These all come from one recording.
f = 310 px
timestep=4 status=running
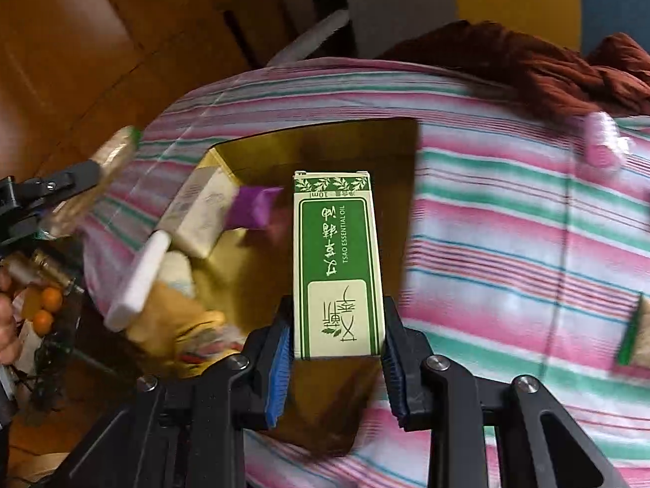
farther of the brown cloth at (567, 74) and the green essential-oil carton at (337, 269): the brown cloth
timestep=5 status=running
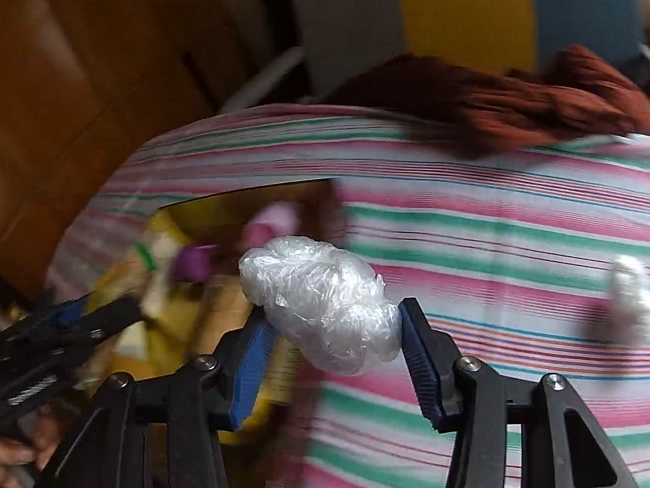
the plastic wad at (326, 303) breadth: 3.9 cm
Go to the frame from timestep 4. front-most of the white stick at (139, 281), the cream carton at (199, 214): the white stick
